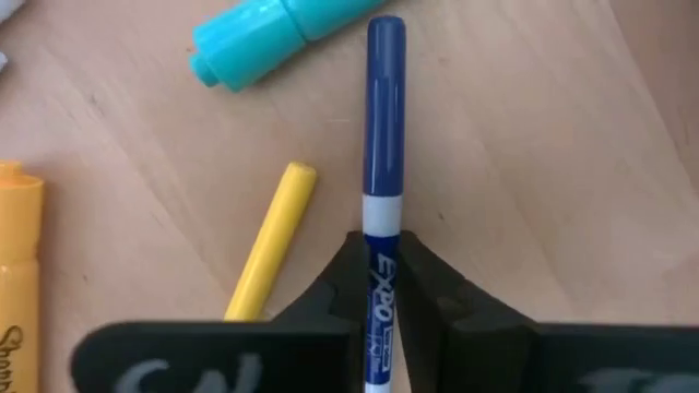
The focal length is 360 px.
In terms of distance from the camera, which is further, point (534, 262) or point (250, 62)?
point (534, 262)

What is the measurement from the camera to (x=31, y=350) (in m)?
0.11

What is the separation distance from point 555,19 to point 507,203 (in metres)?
0.05

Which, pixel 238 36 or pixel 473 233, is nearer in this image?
pixel 238 36

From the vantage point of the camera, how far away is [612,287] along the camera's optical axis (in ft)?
0.36

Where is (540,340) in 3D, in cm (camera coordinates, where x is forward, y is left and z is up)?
(3.7, -2.0, -1.5)

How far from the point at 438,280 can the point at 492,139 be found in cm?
5.1

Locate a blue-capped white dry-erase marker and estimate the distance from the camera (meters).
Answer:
(381, 174), 0.097 meters

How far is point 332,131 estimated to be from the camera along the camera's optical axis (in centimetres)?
10.3

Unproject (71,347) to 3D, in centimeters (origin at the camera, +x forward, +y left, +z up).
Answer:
(11.8, 9.3, -5.1)

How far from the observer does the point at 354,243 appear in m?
0.09

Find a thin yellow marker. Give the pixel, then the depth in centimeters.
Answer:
(271, 237), 10.2 centimeters

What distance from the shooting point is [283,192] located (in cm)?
10.1

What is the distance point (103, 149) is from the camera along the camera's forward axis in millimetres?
106

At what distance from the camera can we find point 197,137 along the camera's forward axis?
0.10m

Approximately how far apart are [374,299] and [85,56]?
0.11m

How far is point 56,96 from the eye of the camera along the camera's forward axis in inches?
4.06

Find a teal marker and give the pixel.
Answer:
(286, 32)
